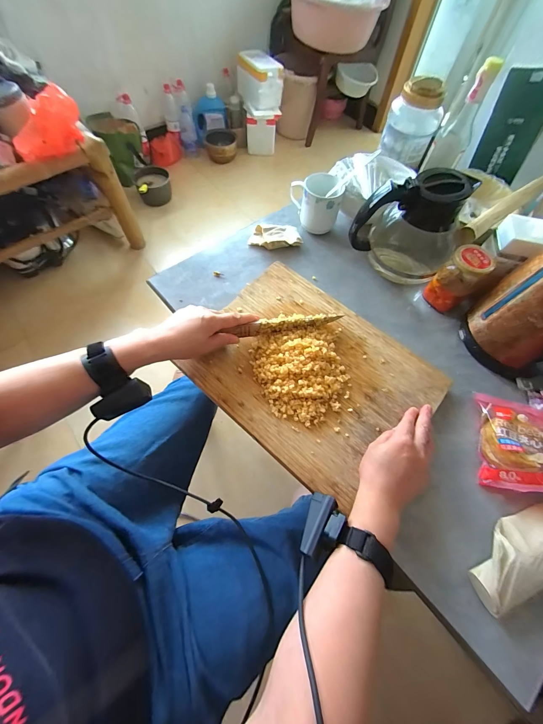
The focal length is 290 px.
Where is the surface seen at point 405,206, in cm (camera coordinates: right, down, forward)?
(22.2, -25.8, 47.3)

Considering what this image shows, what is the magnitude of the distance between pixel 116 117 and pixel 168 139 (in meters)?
0.248

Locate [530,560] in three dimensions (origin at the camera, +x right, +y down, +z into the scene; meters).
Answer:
(0.311, 0.239, 0.343)

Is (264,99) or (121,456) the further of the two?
(264,99)

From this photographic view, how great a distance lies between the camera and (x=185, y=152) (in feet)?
5.431

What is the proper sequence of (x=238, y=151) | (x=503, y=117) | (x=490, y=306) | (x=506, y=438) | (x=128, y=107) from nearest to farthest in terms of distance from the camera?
1. (x=506, y=438)
2. (x=490, y=306)
3. (x=503, y=117)
4. (x=128, y=107)
5. (x=238, y=151)

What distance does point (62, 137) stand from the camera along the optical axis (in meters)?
0.917

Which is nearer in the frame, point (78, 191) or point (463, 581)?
point (463, 581)

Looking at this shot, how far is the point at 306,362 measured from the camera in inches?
17.05

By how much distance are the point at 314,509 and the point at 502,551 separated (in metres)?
0.220

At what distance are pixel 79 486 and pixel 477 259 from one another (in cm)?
70.8

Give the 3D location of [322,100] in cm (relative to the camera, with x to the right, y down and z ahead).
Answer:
(32.7, -167.0, 182.7)

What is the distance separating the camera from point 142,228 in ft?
4.798

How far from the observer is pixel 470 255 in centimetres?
47.0

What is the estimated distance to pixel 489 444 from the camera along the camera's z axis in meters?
0.410

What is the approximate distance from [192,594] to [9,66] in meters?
1.649

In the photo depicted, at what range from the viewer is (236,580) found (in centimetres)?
42.2

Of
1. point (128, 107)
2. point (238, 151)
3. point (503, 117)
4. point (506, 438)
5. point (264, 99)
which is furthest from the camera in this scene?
point (238, 151)

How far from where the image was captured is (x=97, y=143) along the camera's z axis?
968mm

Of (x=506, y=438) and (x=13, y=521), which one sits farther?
(x=506, y=438)

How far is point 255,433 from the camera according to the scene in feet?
1.335

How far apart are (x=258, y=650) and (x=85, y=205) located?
1.872 meters

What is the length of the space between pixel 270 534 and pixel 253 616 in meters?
0.102
